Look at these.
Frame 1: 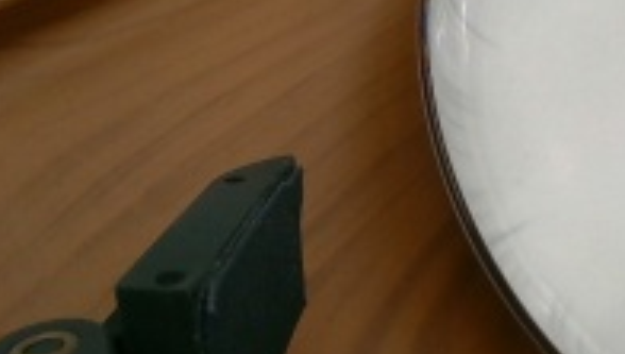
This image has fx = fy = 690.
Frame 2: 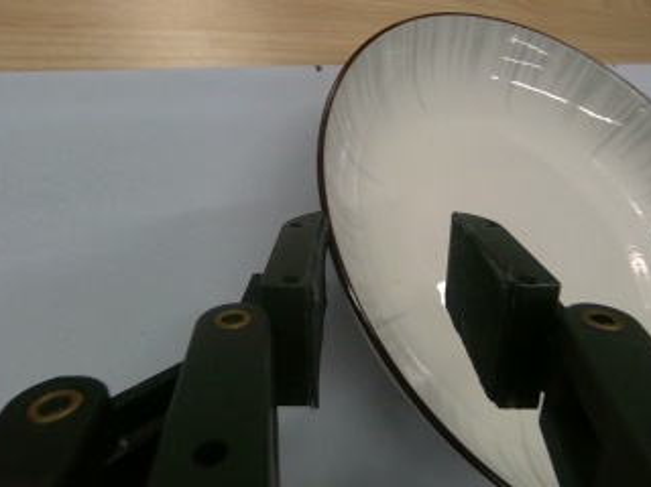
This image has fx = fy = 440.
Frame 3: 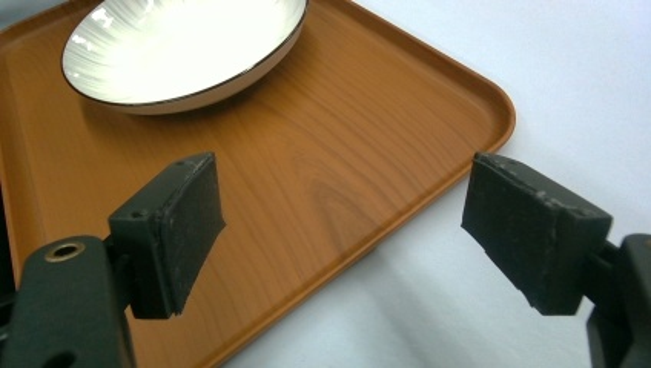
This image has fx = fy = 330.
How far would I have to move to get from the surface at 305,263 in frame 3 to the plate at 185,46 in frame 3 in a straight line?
21 centimetres

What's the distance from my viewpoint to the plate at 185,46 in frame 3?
27 centimetres

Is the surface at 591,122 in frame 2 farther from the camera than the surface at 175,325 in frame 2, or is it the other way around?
The surface at 591,122 in frame 2

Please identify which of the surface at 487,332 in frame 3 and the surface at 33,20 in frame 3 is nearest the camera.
The surface at 487,332 in frame 3

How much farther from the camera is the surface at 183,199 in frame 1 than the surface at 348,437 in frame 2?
2 centimetres

